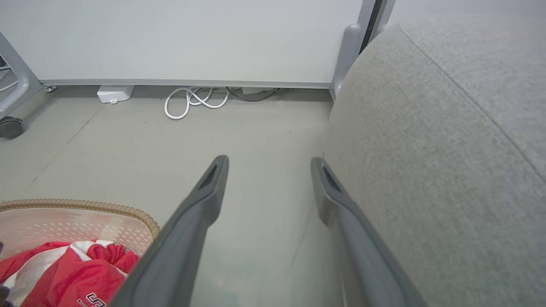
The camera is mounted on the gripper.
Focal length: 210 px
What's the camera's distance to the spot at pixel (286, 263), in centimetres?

37.3

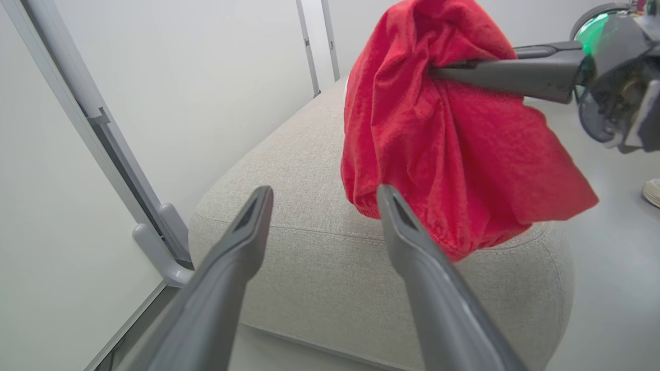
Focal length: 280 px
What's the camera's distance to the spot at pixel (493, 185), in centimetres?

18.2

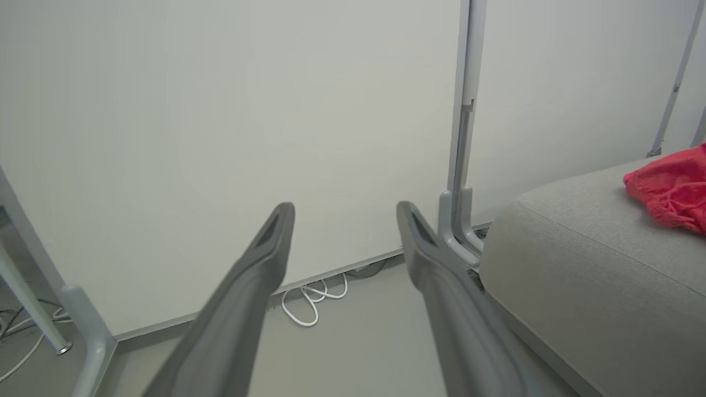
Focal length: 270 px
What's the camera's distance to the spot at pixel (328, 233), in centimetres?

72.3

